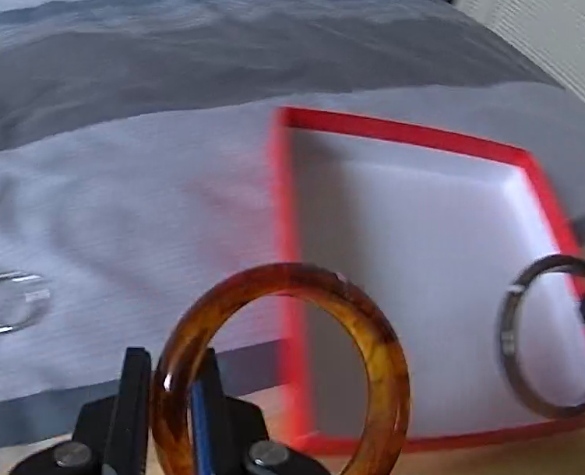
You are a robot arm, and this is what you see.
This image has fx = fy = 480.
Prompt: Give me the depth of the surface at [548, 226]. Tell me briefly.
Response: About 31.3cm.

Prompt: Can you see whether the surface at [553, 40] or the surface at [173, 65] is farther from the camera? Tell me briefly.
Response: That would be the surface at [553, 40].

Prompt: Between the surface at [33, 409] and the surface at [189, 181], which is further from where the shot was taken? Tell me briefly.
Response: The farther one is the surface at [189, 181].

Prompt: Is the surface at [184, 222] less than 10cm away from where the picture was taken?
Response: No

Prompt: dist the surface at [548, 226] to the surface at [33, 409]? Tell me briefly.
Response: ~34.0cm

